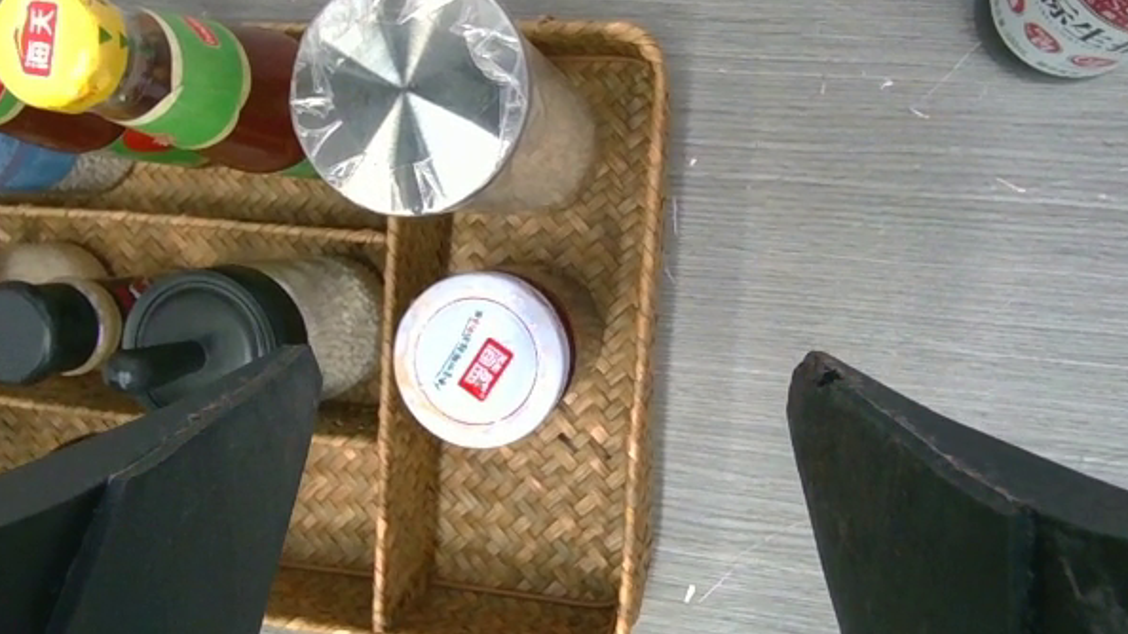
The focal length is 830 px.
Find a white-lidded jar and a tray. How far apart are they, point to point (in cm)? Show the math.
White-lidded jar: at (496, 340), depth: about 28.3 cm
Tray: at (462, 549), depth: about 39.0 cm
Difference in the image plane: about 11.2 cm
Depth difference = 39.0 - 28.3 = 10.7 cm
Total distance = sqrt(difference in the image plane^2 + depth difference^2) = sqrt(11.2^2 + 10.7^2) = 15.5 cm
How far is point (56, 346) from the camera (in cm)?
30.8
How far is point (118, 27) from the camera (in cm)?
21.0
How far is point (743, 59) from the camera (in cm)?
35.7
